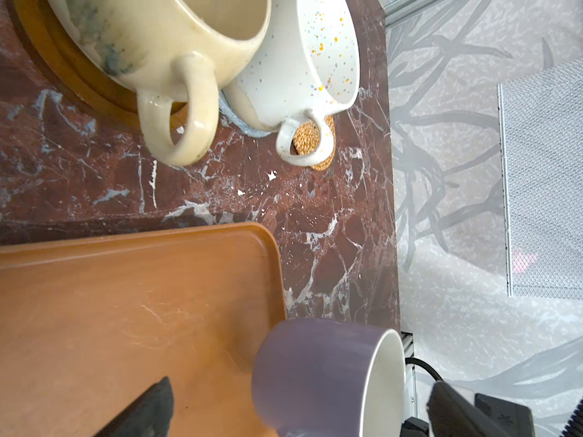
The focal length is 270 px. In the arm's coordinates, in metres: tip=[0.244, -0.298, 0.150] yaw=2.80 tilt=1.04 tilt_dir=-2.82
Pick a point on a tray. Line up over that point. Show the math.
Tray: at (50, 330)
Spot straight below the gripper: (123, 342)
Gap right in the image: about -0.035 m
Gap up in the image: about 0.013 m
Image right, in the arm's axes = (cos(yaw), sin(yaw)) = (cos(2.80), sin(2.80)) = (-0.942, 0.335)
Image up, in the arm's axes = (-sin(yaw), cos(yaw)) = (-0.335, -0.942)
Move = gap right * image right + gap up * image up = -0.035 * (-0.942, 0.335) + 0.013 * (-0.335, -0.942) = (0.029, -0.024) m
Target = tip + move = (0.244, -0.298) + (0.029, -0.024) = (0.273, -0.322) m
Distance to move = sqrt(0.029^2 + (-0.024)^2) = 0.038 m
Lined up to begin with (within 0.02 m)? 0.038 >= 0.02, so no
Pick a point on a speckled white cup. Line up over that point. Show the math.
Speckled white cup: at (299, 82)
Spot straight below the gripper: (123, 342)
Gap right in the image: about 0.067 m
Gap up in the image: about 0.166 m
Image right, in the arm's axes = (cos(yaw), sin(yaw)) = (cos(2.80), sin(2.80)) = (-0.942, 0.335)
Image up, in the arm's axes = (-sin(yaw), cos(yaw)) = (-0.335, -0.942)
Move = gap right * image right + gap up * image up = 0.067 * (-0.942, 0.335) + 0.166 * (-0.335, -0.942) = (-0.119, -0.134) m
Target = tip + move = (0.244, -0.298) + (-0.119, -0.134) = (0.125, -0.432) m
Distance to move = sqrt((-0.119)^2 + (-0.134)^2) = 0.179 m
Lined up to begin with (within 0.02 m)? 0.179 >= 0.02, so no
